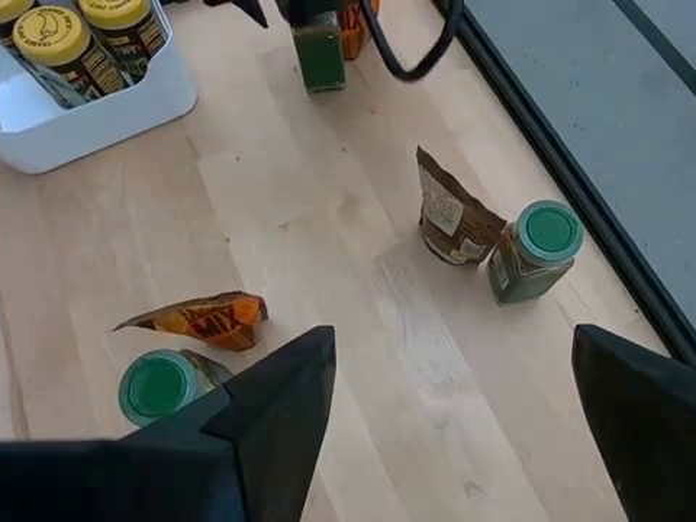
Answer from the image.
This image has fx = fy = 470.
Operator: Tearing strips off a print of this image starting at its bottom, which of the brown packet at (461, 229) or the yellow-lidded spice jar at (55, 42) is torn away first?
Robot: the brown packet
Operator: To stop the yellow-lidded spice jar at (55, 42) from being pushed sideways into the brown packet at (461, 229), which side of the yellow-lidded spice jar at (55, 42) should a stopper go on, left or right, as the camera sees it?
Robot: right
Operator: Counting pixel columns from the left edge, does the brown packet at (461, 229) sit in a lower-numbered column than the yellow-lidded spice jar at (55, 42)?
Robot: no
Operator: If this image were rotated 180 degrees, which side of the gripper would the green-lidded jar at (529, 263) be on, right or left?
Robot: left
Operator: Sorting the image centre and the green-lidded jar at (529, 263) by x descending, which comes first, the centre or the object?
Robot: the object
Operator: If the gripper ignored the item closer to the image's top edge, which of the yellow-lidded spice jar at (55, 42) or the brown packet at (461, 229) would it pick?
Robot: the brown packet
